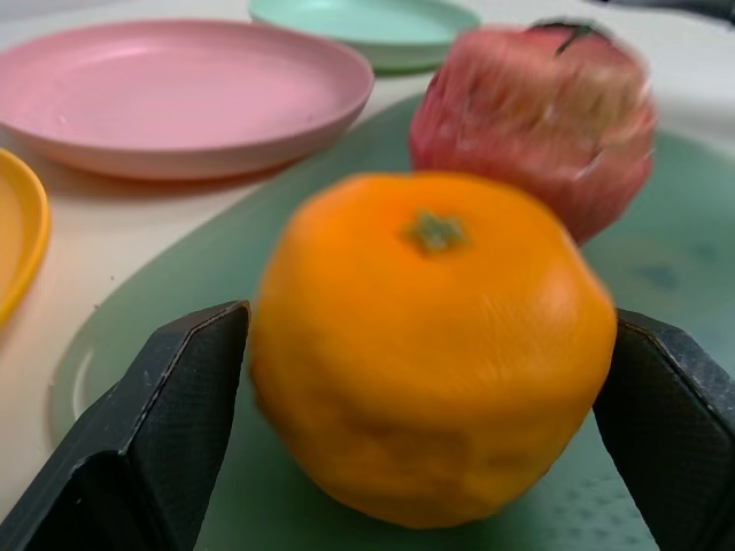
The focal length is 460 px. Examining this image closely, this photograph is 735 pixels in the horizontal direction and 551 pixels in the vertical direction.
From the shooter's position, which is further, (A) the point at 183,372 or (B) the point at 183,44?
(B) the point at 183,44

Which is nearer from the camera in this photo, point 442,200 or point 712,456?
point 712,456

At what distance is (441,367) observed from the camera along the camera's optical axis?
0.209 feet

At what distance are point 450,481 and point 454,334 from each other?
24 mm

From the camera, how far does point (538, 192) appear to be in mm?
126

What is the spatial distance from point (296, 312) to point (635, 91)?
0.116 meters

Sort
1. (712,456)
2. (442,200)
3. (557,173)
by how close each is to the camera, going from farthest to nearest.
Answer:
1. (557,173)
2. (442,200)
3. (712,456)

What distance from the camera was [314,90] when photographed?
272 millimetres

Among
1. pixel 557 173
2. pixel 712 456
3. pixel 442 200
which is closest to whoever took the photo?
pixel 712 456

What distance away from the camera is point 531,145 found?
4.83 inches

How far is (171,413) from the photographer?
6.6cm

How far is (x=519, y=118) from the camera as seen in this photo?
0.122 metres

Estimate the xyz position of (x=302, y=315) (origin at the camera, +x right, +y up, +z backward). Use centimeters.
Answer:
(-1.0, -0.6, -7.0)

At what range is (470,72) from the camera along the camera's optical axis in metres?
0.128

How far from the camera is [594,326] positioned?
7.2cm

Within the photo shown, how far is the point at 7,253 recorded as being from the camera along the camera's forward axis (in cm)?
14.3

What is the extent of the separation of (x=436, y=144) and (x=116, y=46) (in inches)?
9.94

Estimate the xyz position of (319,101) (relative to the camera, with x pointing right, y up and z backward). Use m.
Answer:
(-0.028, 0.101, -0.260)

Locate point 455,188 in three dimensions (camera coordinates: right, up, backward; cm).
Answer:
(1.8, 1.8, -9.2)

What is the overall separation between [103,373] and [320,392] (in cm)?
8.7

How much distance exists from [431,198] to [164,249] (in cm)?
11.7

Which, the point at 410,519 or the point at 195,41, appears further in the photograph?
the point at 195,41

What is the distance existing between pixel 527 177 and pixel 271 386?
9.0 cm
